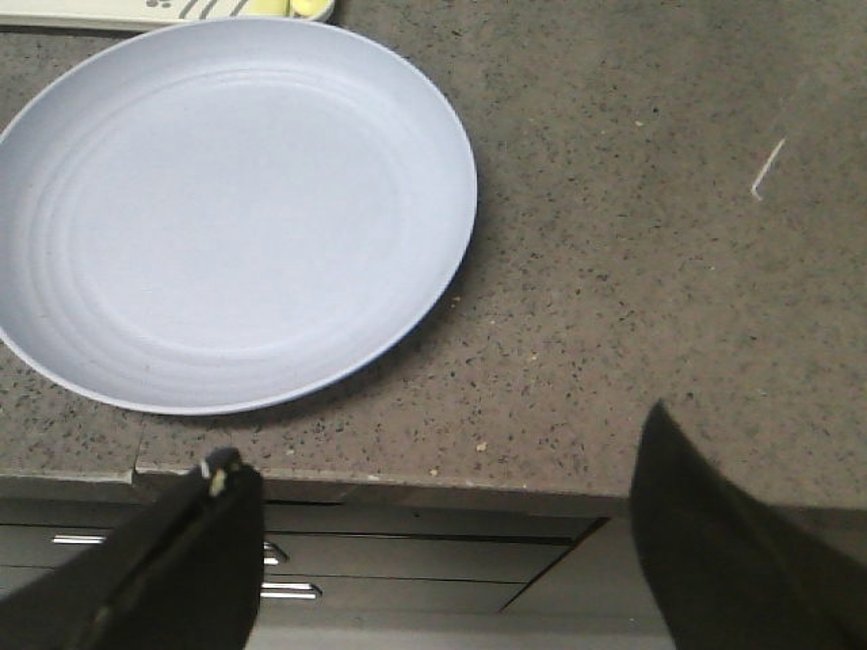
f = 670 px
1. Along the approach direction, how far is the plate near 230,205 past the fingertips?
Approximately 233 mm
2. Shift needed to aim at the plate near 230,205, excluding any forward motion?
104 mm left; 2 mm up
